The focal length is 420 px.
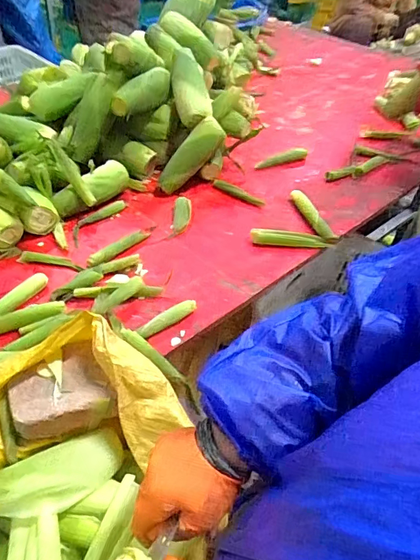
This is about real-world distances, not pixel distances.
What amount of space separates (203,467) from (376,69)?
59.59 inches

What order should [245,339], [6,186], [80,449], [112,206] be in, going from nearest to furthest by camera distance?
[245,339]
[80,449]
[6,186]
[112,206]

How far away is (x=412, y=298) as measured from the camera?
0.321m

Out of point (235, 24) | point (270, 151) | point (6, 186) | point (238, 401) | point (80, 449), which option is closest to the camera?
point (238, 401)

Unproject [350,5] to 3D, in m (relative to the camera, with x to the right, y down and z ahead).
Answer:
(0.733, -1.468, 2.438)

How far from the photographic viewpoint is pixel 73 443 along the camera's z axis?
1.755 ft

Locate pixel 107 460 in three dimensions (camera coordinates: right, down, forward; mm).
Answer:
(-140, 245, 543)

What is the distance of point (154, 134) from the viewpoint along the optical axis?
97.4 cm

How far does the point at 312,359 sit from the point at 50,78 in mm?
986

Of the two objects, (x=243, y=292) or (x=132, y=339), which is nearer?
(x=132, y=339)

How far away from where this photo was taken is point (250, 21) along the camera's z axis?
63.10 inches

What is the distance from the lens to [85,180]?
0.856 metres

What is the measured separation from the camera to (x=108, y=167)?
89.5 centimetres

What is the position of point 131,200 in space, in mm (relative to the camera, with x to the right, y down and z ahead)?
(-176, -174, 920)

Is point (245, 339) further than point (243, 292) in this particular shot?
No

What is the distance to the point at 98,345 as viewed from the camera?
512 millimetres

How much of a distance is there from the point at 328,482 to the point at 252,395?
0.131 meters

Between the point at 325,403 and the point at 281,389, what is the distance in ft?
0.118

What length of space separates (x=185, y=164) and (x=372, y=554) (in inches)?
34.73

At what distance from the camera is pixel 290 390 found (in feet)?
1.167

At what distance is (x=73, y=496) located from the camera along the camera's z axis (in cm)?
49.2

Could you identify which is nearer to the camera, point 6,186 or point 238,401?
point 238,401

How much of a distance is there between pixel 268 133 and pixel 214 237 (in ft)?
1.550
